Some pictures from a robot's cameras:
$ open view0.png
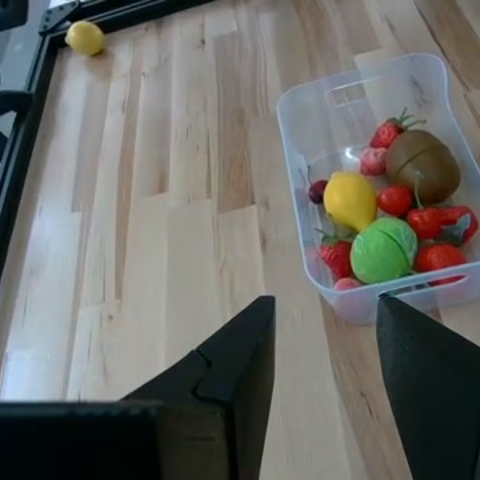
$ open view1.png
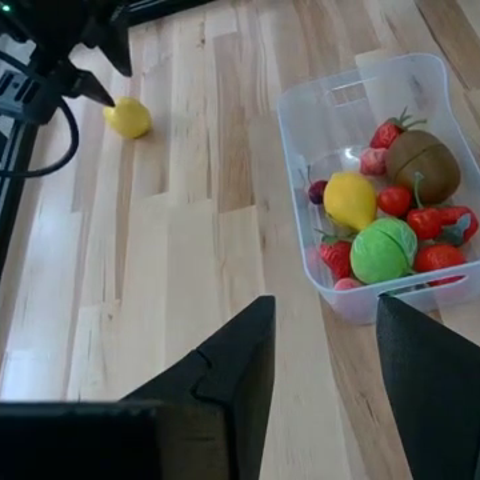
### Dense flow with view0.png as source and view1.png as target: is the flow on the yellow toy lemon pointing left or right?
left

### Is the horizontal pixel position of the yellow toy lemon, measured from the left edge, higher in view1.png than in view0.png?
no

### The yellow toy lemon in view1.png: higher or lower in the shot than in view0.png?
higher

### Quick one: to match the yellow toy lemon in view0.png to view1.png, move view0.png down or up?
up

